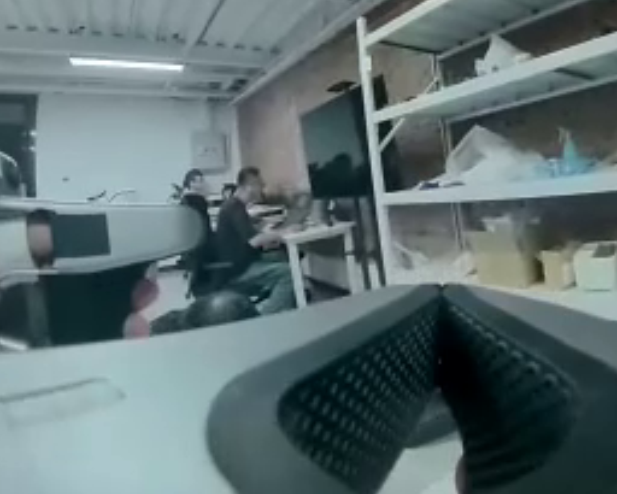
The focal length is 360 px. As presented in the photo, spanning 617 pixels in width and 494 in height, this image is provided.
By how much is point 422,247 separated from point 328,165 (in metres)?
0.90

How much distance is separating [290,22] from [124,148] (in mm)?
3393

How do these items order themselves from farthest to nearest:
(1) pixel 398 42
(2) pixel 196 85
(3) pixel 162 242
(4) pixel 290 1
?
(2) pixel 196 85, (4) pixel 290 1, (1) pixel 398 42, (3) pixel 162 242

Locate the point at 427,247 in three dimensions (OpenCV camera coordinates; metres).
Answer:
(0.801, 0.028, 2.489)

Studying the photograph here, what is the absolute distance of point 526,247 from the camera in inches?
48.13

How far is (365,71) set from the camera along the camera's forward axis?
67.73 inches

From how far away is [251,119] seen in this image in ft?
17.69

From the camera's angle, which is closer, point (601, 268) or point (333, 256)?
point (601, 268)

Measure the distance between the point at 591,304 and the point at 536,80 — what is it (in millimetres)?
872

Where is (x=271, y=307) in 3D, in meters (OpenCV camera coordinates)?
(-0.283, 0.453, 3.000)

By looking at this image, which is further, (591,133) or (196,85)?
(196,85)

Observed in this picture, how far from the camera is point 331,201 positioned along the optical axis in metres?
3.27

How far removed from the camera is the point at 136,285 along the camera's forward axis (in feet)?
0.69

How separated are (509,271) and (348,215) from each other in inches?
77.70

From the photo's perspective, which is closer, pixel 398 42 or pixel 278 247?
pixel 398 42

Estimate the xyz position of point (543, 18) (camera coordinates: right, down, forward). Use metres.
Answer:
(1.097, -1.063, 1.246)

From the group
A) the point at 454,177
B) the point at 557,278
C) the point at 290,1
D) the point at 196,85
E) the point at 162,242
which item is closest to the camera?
the point at 162,242

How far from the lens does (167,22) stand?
11.422 feet

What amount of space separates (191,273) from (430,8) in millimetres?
2596

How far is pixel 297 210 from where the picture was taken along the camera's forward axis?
3.20 m

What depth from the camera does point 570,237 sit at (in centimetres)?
152.2

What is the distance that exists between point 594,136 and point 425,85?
47.48 inches

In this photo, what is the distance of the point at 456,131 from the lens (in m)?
1.98
